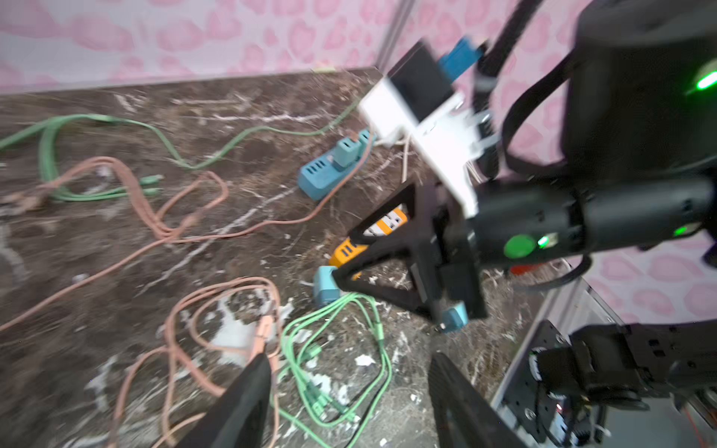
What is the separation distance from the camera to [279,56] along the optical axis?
585 mm

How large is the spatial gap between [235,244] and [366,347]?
227 millimetres

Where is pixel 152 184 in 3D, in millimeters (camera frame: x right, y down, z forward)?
(-277, -50, 351)

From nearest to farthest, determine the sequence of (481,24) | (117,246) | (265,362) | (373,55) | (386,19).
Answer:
(265,362) → (117,246) → (481,24) → (386,19) → (373,55)

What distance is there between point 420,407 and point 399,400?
0.107ft

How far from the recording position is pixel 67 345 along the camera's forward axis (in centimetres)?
24.5

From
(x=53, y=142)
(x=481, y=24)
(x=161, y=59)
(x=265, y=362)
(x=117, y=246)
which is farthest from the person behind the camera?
(x=481, y=24)

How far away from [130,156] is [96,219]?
10.1cm

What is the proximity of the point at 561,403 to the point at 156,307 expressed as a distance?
60.1cm

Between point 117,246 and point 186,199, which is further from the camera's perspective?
point 186,199

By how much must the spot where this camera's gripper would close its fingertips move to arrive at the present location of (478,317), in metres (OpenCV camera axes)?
(0.078, 0.004, 0.058)

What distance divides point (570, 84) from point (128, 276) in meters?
0.413

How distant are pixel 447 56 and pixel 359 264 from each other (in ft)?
0.430

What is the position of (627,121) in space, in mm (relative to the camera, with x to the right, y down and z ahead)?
(110, -37, 99)

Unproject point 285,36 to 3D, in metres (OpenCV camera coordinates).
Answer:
(-0.144, -0.388, 0.559)

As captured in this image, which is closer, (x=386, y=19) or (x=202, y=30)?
(x=202, y=30)

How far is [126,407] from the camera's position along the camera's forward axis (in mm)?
239

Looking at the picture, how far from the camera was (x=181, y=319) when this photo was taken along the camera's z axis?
287mm

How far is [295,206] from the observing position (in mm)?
416

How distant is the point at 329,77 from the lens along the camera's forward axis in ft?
2.118

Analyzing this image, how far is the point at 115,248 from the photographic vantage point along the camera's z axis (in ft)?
0.979

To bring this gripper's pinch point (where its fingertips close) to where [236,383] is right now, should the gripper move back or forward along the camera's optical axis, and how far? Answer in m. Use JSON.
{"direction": "back", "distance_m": 0.020}

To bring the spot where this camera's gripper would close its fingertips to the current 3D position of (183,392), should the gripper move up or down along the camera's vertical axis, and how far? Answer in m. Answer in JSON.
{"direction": "down", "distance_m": 0.114}

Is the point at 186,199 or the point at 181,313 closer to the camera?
the point at 181,313

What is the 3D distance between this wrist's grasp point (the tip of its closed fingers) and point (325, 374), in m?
0.253

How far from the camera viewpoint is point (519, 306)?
1.605 ft

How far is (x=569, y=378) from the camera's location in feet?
1.161
